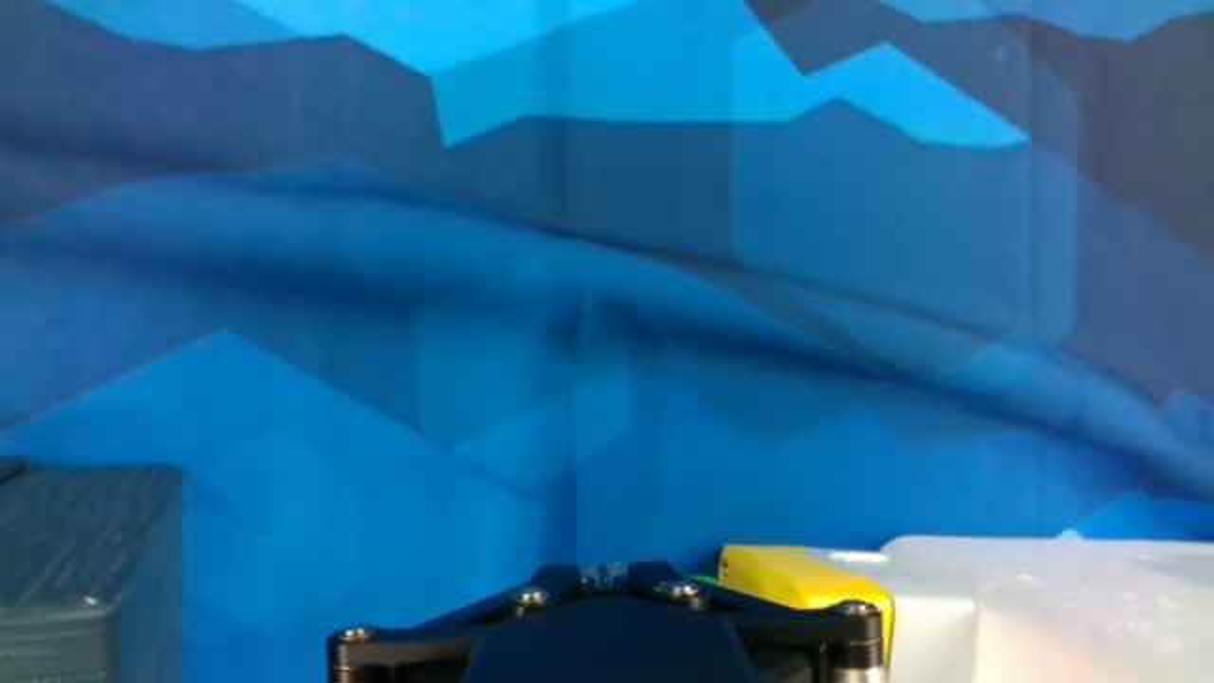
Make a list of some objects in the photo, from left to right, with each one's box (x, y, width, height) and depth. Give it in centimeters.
- dark gray box: [0, 461, 182, 222], 17.6 cm
- yellow plastic object: [719, 545, 176, 115], 29.2 cm
- white plastic container: [880, 537, 334, 146], 27.6 cm

